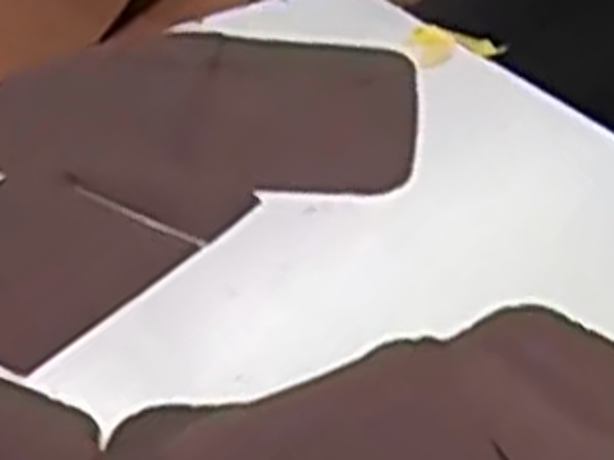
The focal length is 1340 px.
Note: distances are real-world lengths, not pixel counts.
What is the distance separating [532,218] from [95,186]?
7.62 inches

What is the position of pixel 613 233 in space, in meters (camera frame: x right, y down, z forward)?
(0.142, 0.002, 0.618)

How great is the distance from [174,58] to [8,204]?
0.419 feet

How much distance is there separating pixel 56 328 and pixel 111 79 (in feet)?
0.580

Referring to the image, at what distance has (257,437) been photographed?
1.356 ft

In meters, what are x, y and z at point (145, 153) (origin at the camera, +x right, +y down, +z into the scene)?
(-0.070, -0.033, 0.578)

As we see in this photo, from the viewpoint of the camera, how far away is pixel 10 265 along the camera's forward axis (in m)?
0.508

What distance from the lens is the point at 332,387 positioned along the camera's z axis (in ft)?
1.431

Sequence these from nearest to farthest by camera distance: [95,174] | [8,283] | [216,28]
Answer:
[8,283], [95,174], [216,28]

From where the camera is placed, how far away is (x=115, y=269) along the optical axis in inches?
19.62

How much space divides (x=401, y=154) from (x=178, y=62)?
12.4 cm

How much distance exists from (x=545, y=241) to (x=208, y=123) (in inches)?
6.29

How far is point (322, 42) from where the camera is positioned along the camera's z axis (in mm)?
650

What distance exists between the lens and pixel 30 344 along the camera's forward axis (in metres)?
0.470

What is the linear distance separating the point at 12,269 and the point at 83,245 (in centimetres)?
2.8

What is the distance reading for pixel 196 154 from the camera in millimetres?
580

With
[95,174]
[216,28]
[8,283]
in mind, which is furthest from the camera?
[216,28]

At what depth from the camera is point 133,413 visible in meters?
0.442

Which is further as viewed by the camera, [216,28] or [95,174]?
[216,28]

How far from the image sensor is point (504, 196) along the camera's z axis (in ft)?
1.952

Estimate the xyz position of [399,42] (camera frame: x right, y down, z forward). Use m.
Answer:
(0.045, -0.091, 0.647)
